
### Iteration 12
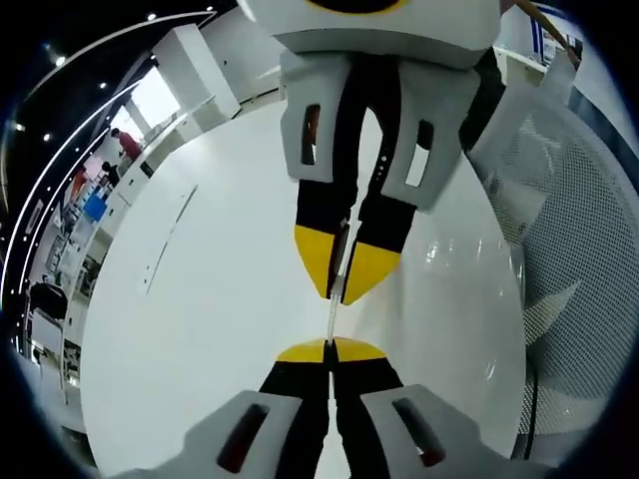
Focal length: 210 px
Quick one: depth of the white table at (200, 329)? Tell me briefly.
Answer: Depth: 22.6 centimeters.
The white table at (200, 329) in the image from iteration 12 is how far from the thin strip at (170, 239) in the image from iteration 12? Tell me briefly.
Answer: About 24.4 centimeters apart.

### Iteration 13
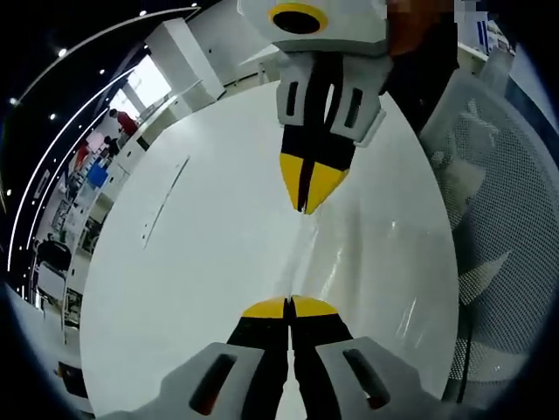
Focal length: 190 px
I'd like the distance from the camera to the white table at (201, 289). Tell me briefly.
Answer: About 24.0 centimeters from the camera.
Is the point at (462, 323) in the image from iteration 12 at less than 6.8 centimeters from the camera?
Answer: Nope.
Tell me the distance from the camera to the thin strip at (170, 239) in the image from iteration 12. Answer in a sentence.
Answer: I'd say 36.3 centimeters.
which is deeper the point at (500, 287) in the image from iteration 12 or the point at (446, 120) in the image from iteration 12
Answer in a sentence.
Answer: The point at (500, 287) in the image from iteration 12, it's more distant.
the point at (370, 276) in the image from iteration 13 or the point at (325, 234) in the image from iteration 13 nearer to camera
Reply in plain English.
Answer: The point at (370, 276) in the image from iteration 13, I think.
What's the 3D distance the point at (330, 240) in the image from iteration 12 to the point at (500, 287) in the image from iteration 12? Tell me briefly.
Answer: roughly 19.0 centimeters
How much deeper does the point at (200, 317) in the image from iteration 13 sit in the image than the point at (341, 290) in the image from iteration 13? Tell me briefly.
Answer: by 3.2 centimeters
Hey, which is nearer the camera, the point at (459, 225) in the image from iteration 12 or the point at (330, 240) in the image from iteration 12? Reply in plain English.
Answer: The point at (330, 240) in the image from iteration 12, by the look of it.
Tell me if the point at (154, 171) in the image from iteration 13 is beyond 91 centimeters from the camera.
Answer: Nope.
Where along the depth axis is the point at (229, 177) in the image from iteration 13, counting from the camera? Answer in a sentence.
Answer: The depth is 35.8 centimeters.
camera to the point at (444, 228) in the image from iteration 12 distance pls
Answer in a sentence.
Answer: The depth is 21.2 centimeters.
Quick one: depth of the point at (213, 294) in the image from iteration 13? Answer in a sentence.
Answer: That's 23.0 centimeters.
